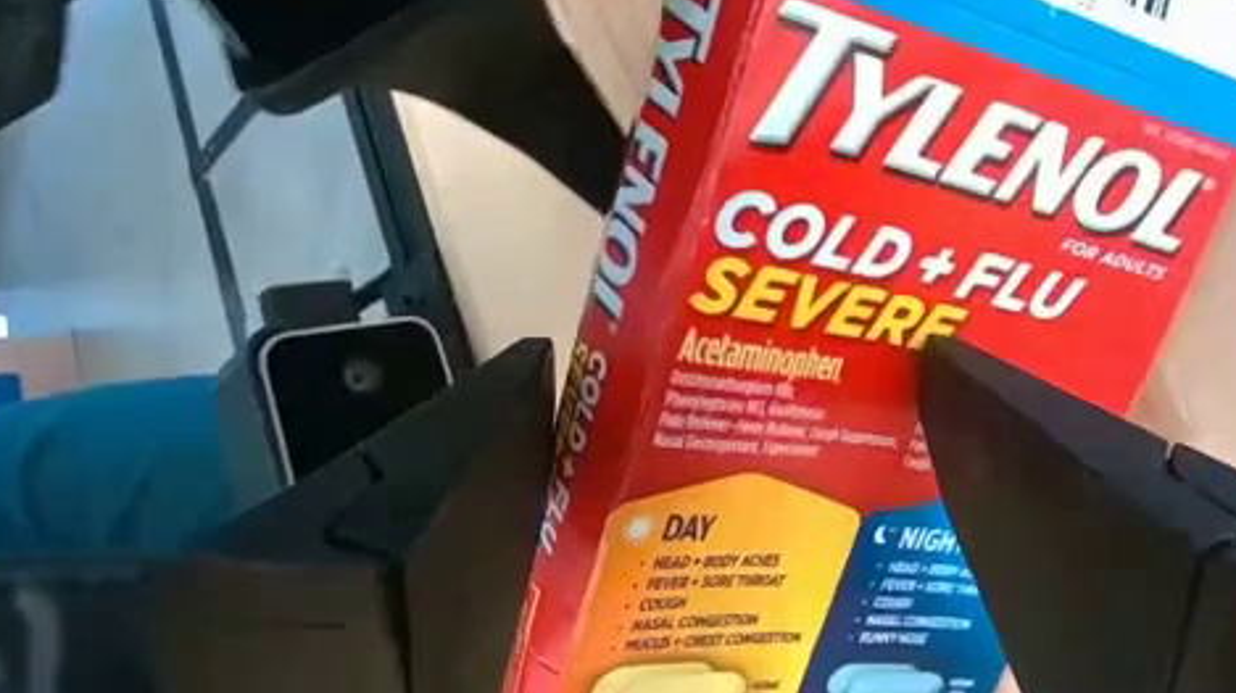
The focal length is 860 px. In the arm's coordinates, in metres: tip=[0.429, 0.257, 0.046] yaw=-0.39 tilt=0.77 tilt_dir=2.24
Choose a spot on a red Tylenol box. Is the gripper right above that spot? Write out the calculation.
Red Tylenol box: at (894, 299)
Going straight down, the gripper lands at: (761, 390)
Gap right in the picture ≈ 0.020 m
Gap up in the picture ≈ 0.014 m
Picture right, in the arm's axes = (cos(yaw), sin(yaw)) = (cos(-0.39), sin(-0.39)) = (0.925, -0.380)
Picture up, in the arm's axes = (-sin(yaw), cos(yaw)) = (0.380, 0.925)
Move = gap right × picture right + gap up × picture up = 0.020 × (0.925, -0.380) + 0.014 × (0.380, 0.925) = (0.024, 0.005) m
Target = tip + move = (0.429, 0.257) + (0.024, 0.005) = (0.453, 0.262) m
Distance to move = √(0.024² + 0.005²) = 0.025 m
Lined up (within 0.02 m)? 0.025 ≥ 0.02, so no
